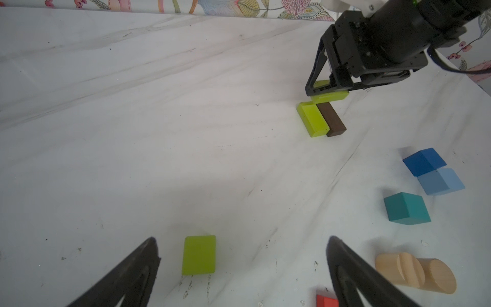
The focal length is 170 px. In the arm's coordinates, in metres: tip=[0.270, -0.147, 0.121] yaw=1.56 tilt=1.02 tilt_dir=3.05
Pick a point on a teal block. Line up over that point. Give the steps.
Teal block: at (404, 205)
Spot straight below the gripper: (227, 255)
Offset right in the picture ≈ 0.223 m
Offset up in the picture ≈ 0.049 m
Picture right, in the arm's axes = (cos(yaw), sin(yaw)) = (cos(1.56), sin(1.56)) = (0.011, 1.000)
Picture up, in the arm's axes = (-sin(yaw), cos(yaw)) = (-1.000, 0.011)
Move = offset right × picture right + offset up × picture up = 0.223 × (0.011, 1.000) + 0.049 × (-1.000, 0.011) = (-0.047, 0.224) m
Target = tip + move = (0.270, -0.147) + (-0.047, 0.224) = (0.223, 0.077) m
Distance to move = √((-0.047)² + 0.224²) = 0.229 m
Lined up before moving (within 0.02 m)? 0.229 ≥ 0.02, so no
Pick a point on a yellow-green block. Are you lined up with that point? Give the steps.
Yellow-green block: at (314, 122)
Spot straight below the gripper: (227, 255)
Offset right in the picture ≈ 0.135 m
Offset up in the picture ≈ 0.176 m
Picture right, in the arm's axes = (cos(yaw), sin(yaw)) = (cos(1.56), sin(1.56)) = (0.011, 1.000)
Picture up, in the arm's axes = (-sin(yaw), cos(yaw)) = (-1.000, 0.011)
Move = offset right × picture right + offset up × picture up = 0.135 × (0.011, 1.000) + 0.176 × (-1.000, 0.011) = (-0.175, 0.137) m
Target = tip + move = (0.270, -0.147) + (-0.175, 0.137) = (0.095, -0.010) m
Distance to move = √((-0.175)² + 0.137²) = 0.222 m
Lined up (within 0.02 m)? 0.222 ≥ 0.02, so no
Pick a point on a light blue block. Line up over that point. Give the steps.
Light blue block: at (440, 181)
Spot straight below the gripper: (227, 255)
Offset right in the picture ≈ 0.305 m
Offset up in the picture ≈ 0.084 m
Picture right, in the arm's axes = (cos(yaw), sin(yaw)) = (cos(1.56), sin(1.56)) = (0.011, 1.000)
Picture up, in the arm's axes = (-sin(yaw), cos(yaw)) = (-1.000, 0.011)
Move = offset right × picture right + offset up × picture up = 0.305 × (0.011, 1.000) + 0.084 × (-1.000, 0.011) = (-0.081, 0.306) m
Target = tip + move = (0.270, -0.147) + (-0.081, 0.306) = (0.189, 0.159) m
Distance to move = √((-0.081)² + 0.306²) = 0.317 m
Lined up before moving (within 0.02 m)? 0.317 ≥ 0.02, so no
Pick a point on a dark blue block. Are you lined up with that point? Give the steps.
Dark blue block: at (423, 161)
Spot straight below the gripper: (227, 255)
Offset right in the picture ≈ 0.297 m
Offset up in the picture ≈ 0.115 m
Picture right, in the arm's axes = (cos(yaw), sin(yaw)) = (cos(1.56), sin(1.56)) = (0.011, 1.000)
Picture up, in the arm's axes = (-sin(yaw), cos(yaw)) = (-1.000, 0.011)
Move = offset right × picture right + offset up × picture up = 0.297 × (0.011, 1.000) + 0.115 × (-1.000, 0.011) = (-0.112, 0.298) m
Target = tip + move = (0.270, -0.147) + (-0.112, 0.298) = (0.158, 0.151) m
Distance to move = √((-0.112)² + 0.298²) = 0.318 m
Lined up (within 0.02 m)? 0.318 ≥ 0.02, so no
